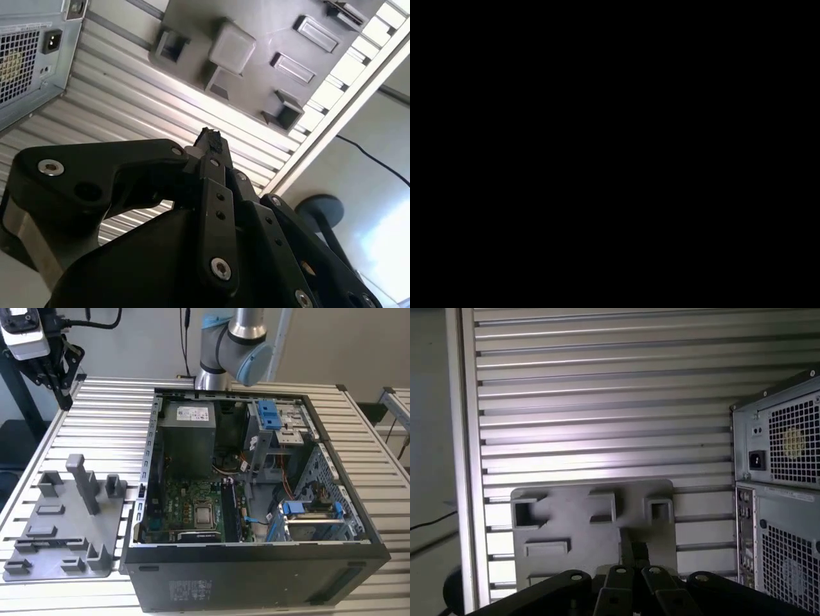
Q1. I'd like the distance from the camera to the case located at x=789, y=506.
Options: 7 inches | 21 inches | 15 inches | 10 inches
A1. 10 inches

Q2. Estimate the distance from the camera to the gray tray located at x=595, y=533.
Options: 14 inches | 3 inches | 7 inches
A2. 14 inches

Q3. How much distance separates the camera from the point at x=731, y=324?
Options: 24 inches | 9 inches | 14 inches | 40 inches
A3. 14 inches

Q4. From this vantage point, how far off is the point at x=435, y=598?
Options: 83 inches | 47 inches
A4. 47 inches

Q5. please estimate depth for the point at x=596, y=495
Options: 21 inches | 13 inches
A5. 13 inches

